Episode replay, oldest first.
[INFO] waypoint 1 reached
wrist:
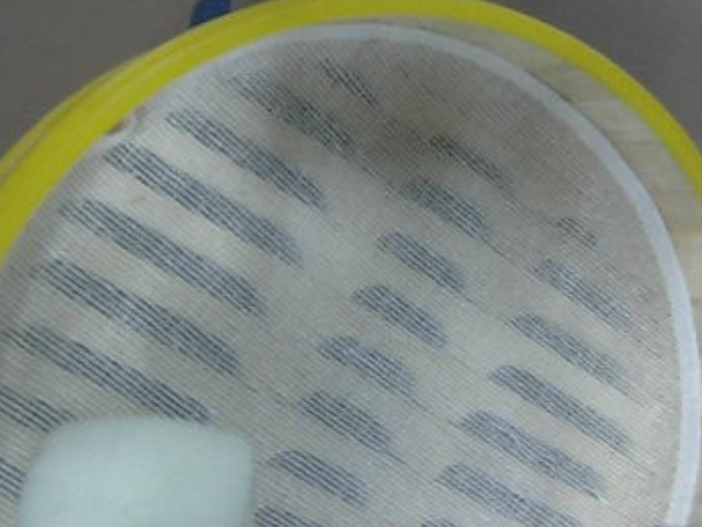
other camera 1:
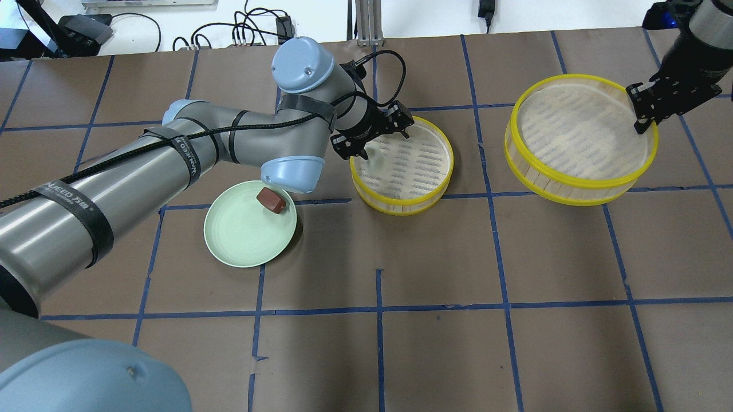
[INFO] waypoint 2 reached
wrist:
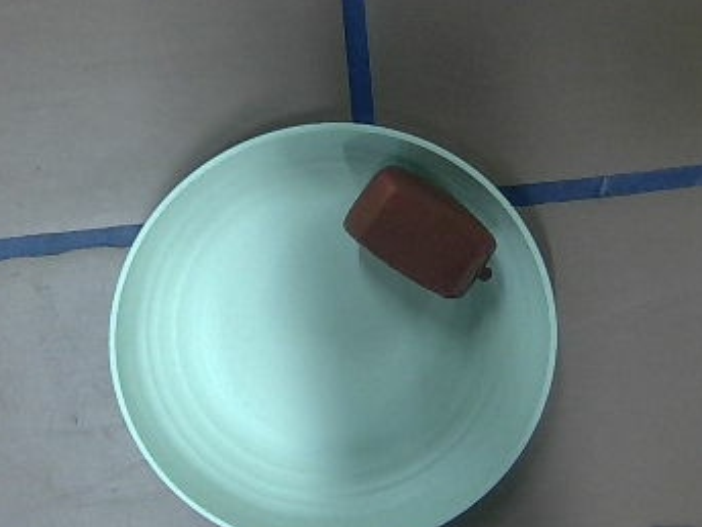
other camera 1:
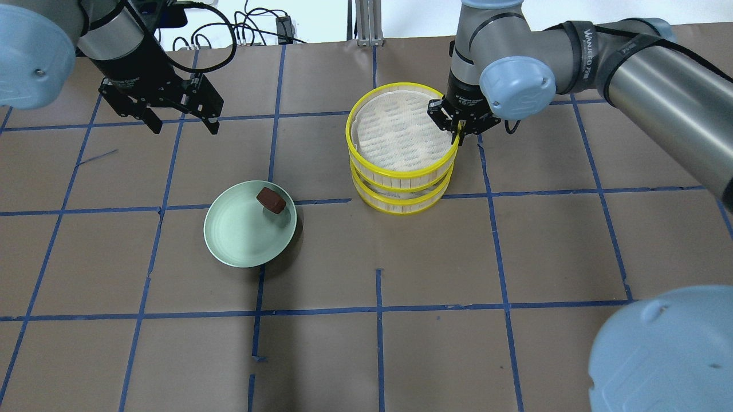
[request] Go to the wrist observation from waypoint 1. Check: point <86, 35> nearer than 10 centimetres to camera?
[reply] no
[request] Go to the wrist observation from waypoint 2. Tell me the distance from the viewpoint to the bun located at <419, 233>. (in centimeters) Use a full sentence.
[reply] The estimated depth of the bun located at <419, 233> from the camera is 39.5 centimetres.
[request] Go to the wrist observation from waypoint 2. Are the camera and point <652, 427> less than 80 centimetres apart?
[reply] yes
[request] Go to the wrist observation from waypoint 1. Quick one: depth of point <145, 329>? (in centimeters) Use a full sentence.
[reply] From the lens, point <145, 329> is about 23.1 centimetres away.
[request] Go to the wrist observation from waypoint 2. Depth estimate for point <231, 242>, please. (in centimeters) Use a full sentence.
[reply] Looking through the camera, point <231, 242> is about 43.0 centimetres away.
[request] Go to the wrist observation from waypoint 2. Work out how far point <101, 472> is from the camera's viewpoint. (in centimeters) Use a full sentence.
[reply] Point <101, 472> appears at a camera distance of 45.3 centimetres.
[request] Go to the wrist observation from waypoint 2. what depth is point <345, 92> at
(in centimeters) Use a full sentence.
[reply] The distance between the camera and point <345, 92> comes out to 42.6 centimetres.
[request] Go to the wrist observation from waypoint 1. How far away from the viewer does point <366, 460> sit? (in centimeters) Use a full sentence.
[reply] Looking through the camera, point <366, 460> is about 26.1 centimetres away.
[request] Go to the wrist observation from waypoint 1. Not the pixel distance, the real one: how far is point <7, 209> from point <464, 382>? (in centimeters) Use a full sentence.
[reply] A string stretched from point <7, 209> to point <464, 382> would measure 14.5 centimetres.
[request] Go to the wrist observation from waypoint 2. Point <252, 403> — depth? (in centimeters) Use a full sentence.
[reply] The z-distance from the camera to point <252, 403> is 44.7 centimetres.
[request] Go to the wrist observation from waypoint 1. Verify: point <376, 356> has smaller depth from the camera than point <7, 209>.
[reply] no
